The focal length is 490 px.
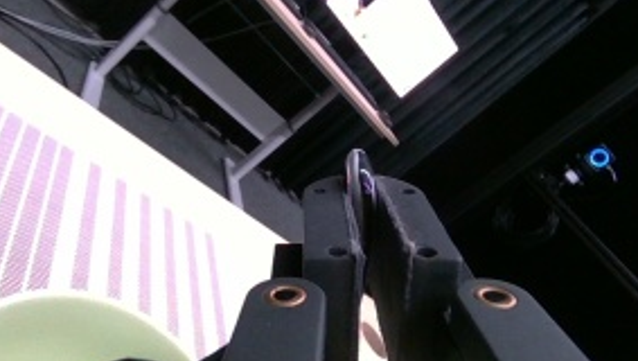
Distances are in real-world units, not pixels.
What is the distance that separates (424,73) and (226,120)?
0.98 metres

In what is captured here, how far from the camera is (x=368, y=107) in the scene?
1.82m

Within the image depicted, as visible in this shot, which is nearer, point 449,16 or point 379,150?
point 449,16

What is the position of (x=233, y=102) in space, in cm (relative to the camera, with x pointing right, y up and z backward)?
(-36.0, 32.7, -205.5)

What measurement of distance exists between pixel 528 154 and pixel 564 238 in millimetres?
299

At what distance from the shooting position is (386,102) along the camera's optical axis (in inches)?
89.18

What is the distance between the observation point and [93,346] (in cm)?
18.9

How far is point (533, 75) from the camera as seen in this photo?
154.2cm

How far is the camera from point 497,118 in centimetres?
159.7

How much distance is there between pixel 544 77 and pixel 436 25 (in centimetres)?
63.6

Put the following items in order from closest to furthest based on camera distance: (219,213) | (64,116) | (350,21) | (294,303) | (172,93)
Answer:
(294,303), (64,116), (219,213), (350,21), (172,93)

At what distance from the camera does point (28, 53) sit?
1557 millimetres

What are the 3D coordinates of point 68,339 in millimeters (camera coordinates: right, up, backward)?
(-94, -60, -181)

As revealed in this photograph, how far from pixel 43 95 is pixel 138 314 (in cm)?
24.2

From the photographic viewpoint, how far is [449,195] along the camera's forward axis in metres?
1.72

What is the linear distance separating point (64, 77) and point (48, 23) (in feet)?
0.97

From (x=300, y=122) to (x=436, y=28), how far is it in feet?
2.28

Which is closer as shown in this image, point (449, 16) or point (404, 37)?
point (404, 37)

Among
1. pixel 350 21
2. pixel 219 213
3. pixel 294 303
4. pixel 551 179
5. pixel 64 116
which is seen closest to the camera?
pixel 294 303

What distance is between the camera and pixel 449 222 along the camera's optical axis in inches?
67.35

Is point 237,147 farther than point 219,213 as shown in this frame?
Yes

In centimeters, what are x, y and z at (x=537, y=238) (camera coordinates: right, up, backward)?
(71.4, -18.8, -159.7)

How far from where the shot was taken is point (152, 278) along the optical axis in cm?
32.9
